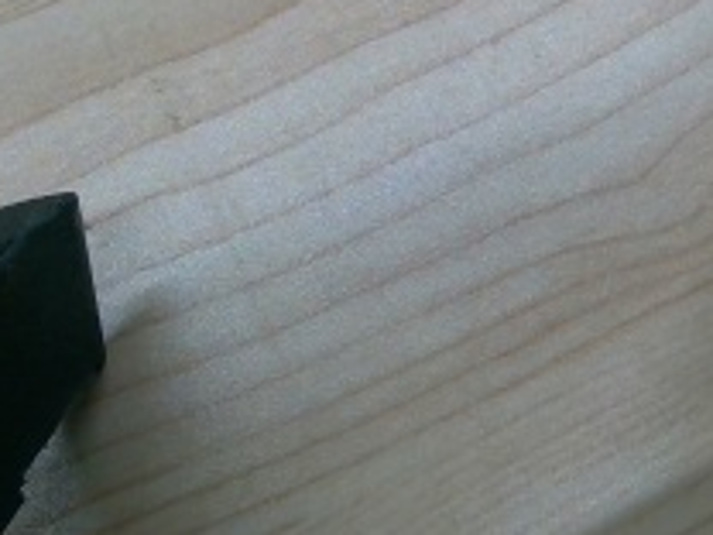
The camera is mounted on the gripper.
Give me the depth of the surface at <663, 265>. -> 3.9 in
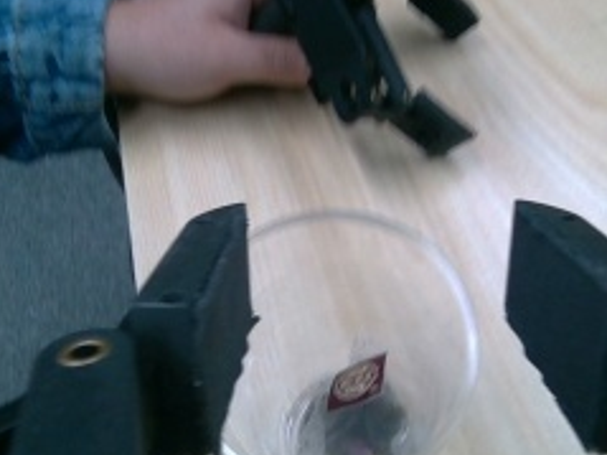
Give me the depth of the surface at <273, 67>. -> 11.2 in
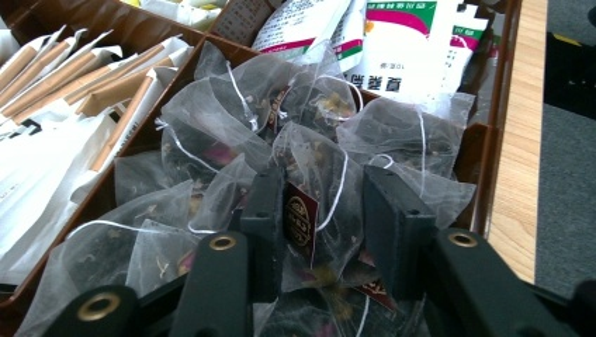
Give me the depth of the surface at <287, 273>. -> 3.5 in
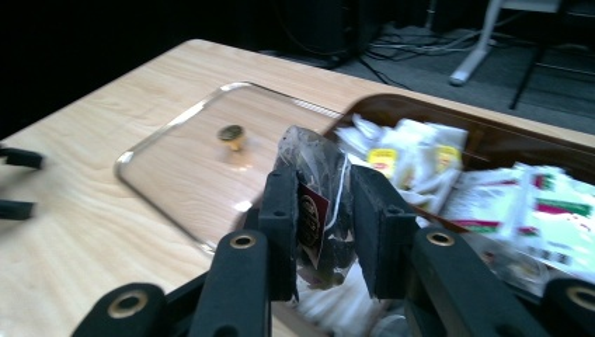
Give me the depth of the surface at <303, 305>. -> 8.2 in
